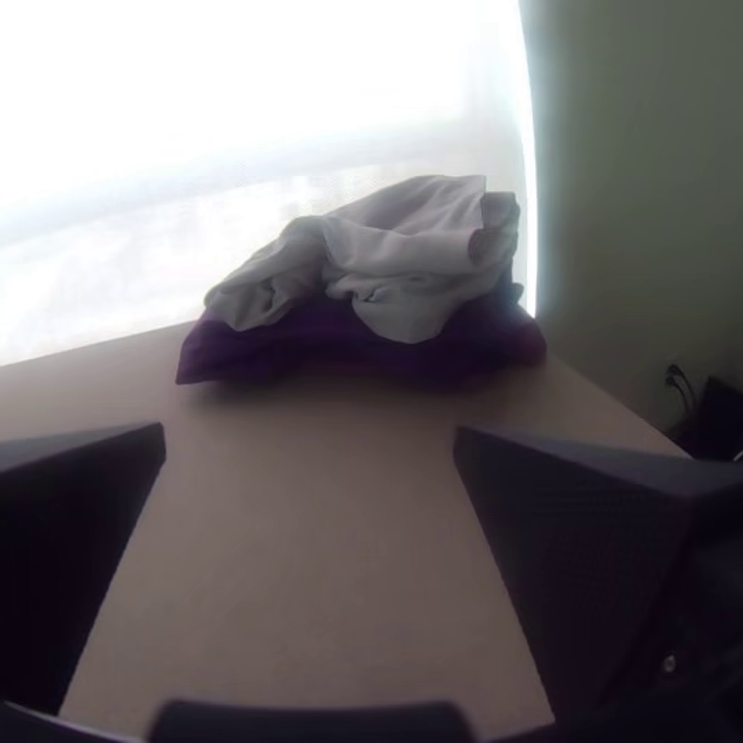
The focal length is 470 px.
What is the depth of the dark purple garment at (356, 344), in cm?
38.1
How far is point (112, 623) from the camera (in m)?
0.183
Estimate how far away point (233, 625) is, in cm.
18.4
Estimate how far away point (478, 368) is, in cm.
32.8
